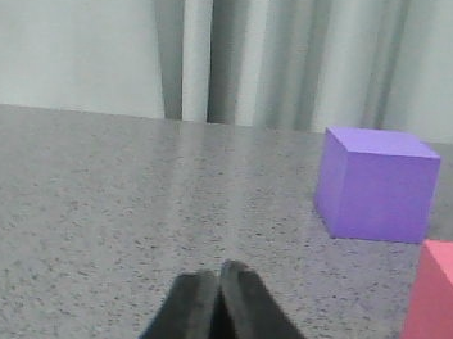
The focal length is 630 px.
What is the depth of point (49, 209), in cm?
40.9
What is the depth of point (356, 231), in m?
0.411
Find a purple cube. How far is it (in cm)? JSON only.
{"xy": [377, 173], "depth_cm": 39.9}
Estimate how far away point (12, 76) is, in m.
0.642
